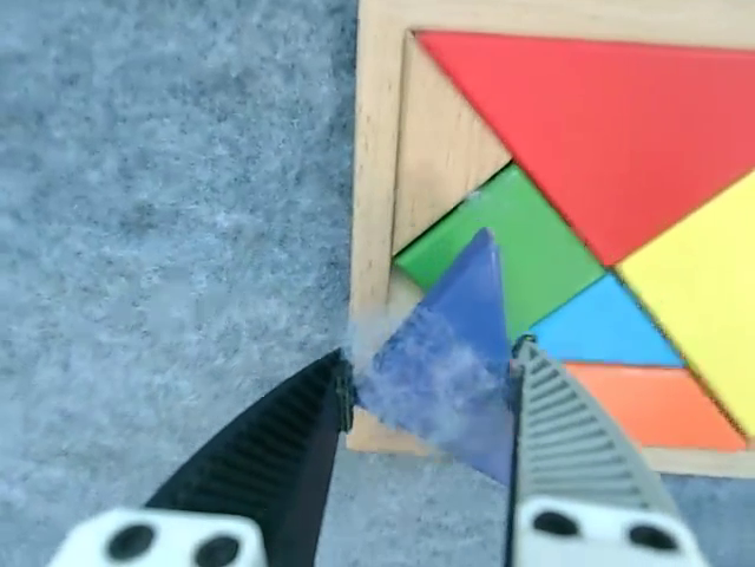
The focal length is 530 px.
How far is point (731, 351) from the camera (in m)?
0.133
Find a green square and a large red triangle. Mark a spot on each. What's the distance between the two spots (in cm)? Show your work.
Green square: at (549, 266), depth ≈ 12.5 cm
Large red triangle: at (630, 132), depth ≈ 11.3 cm
Offset across the image ≈ 3.1 cm
Depth offset = 12.5 - 11.3 = 1.2 cm
Distance = sqrt(offset across the image^2 + depth offset^2) = sqrt(3.1^2 + 1.2^2) = 3.3 cm
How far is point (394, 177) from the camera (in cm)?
11.9
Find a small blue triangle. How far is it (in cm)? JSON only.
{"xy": [602, 325], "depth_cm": 13.0}
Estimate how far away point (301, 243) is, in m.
0.134
